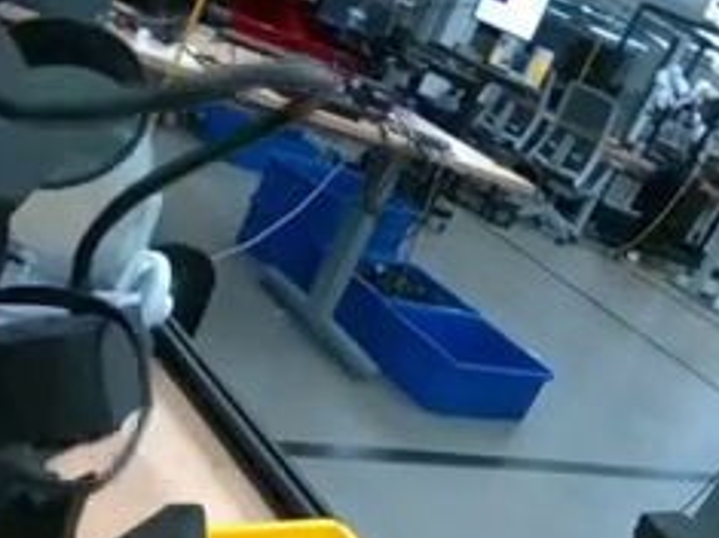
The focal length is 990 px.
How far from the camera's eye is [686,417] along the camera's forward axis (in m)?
4.451

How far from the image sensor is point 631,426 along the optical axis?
398.5cm

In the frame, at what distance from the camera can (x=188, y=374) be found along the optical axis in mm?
662

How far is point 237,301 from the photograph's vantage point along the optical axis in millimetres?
3432

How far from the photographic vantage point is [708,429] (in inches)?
172.93

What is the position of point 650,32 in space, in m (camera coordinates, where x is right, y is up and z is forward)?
(1.514, 1.227, 5.432)

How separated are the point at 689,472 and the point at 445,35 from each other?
2.827 m

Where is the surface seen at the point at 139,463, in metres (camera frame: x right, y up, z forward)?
(-0.125, -0.110, 0.548)

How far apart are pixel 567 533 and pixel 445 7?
3482mm

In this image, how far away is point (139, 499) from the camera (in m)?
0.513

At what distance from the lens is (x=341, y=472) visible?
2.581 m

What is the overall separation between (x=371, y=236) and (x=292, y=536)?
3.086m

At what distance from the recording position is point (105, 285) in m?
0.636

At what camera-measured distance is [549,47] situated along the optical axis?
5469 millimetres

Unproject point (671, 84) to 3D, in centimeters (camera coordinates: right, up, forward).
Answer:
(163.6, 96.0, 543.8)

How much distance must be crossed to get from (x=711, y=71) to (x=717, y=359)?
1500 millimetres

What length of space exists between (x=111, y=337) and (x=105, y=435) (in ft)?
0.092
